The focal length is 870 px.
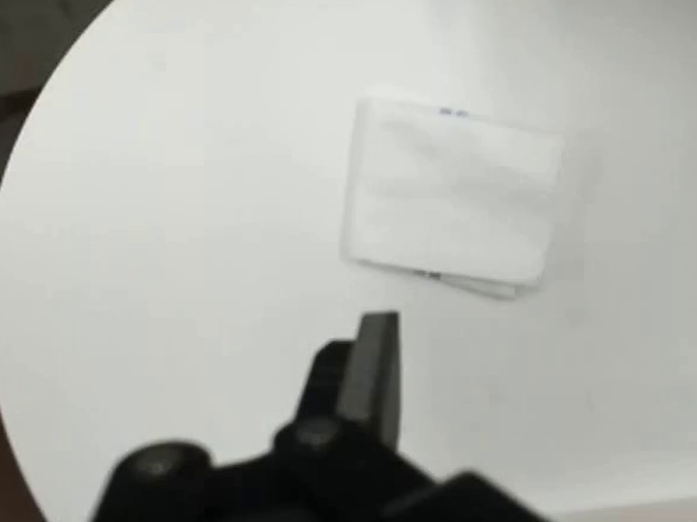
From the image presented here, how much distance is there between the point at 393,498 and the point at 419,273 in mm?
663

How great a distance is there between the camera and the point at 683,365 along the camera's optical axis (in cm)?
73.8

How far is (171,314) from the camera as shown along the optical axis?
2.706 ft

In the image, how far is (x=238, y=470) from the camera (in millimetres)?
120

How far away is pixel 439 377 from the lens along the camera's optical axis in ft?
2.599

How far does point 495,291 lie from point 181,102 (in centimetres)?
31.2

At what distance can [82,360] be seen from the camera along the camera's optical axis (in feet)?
2.815

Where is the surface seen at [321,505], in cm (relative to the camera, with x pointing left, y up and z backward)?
(0.3, -3.0, -10.8)

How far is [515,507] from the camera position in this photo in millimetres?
93

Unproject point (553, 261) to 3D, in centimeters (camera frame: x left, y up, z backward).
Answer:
(-17.6, -0.1, -73.2)

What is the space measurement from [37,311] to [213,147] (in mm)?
237

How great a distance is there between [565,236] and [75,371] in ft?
1.557

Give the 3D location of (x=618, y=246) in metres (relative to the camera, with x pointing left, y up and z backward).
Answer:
(-0.228, 0.013, -0.715)

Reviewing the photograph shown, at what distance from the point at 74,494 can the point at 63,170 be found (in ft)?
1.070

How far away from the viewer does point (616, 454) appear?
78.2 cm

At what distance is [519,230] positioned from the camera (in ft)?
2.366

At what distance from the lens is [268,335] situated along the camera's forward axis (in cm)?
81.2

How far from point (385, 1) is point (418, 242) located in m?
0.200
